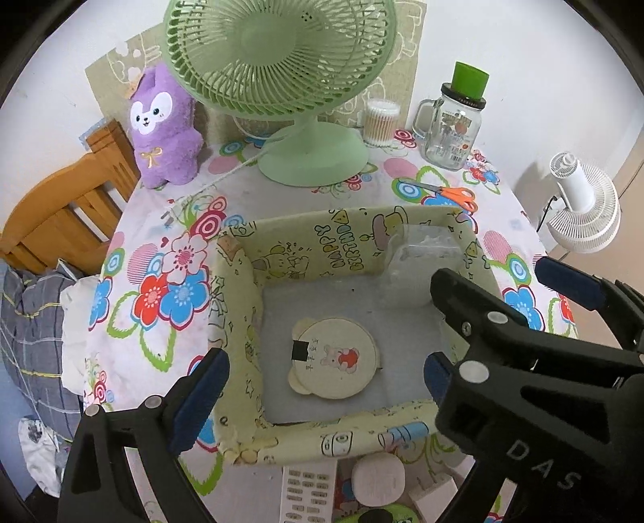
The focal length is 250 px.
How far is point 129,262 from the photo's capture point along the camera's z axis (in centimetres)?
27.5

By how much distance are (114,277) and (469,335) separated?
0.405 m

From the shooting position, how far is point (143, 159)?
0.934ft

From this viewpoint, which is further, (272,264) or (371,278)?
(371,278)

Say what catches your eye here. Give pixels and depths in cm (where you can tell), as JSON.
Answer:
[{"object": "purple plush", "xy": [165, 125], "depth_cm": 25.6}, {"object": "green cup", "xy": [470, 82]}, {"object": "clear plastic container", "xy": [427, 246]}, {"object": "round pink case", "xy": [378, 479], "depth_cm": 15.4}, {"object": "white remote", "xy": [308, 493], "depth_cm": 14.6}, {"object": "green desk fan", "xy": [282, 60]}]

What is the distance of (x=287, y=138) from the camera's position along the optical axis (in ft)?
1.078

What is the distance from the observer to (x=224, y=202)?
31.7cm

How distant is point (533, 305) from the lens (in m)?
0.241

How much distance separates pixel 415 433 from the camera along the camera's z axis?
0.106m

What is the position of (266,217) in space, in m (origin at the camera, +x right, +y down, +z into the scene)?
(-0.075, -0.082, 0.302)

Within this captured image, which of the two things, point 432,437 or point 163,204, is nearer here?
point 432,437

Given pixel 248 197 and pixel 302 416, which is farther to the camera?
pixel 248 197

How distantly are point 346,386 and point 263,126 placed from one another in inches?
17.54

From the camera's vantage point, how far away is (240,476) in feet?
0.550

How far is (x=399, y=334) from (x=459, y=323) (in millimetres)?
152

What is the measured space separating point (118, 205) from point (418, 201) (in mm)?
679

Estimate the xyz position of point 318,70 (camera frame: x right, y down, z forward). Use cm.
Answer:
(-0.6, -18.1, 15.4)

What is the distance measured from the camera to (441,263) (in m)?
0.176
